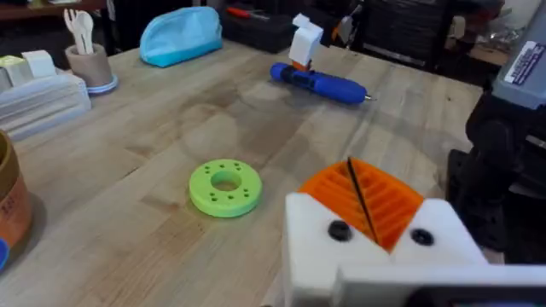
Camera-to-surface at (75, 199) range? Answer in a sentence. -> The camera is separated from the surface at (75, 199) by 0.356 m.
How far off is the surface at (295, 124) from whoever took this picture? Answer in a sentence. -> The range from the camera to the surface at (295, 124) is 0.548 m.
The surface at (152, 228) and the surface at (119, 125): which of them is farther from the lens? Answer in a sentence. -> As for the surface at (152, 228) and the surface at (119, 125), the farther away is the surface at (119, 125).
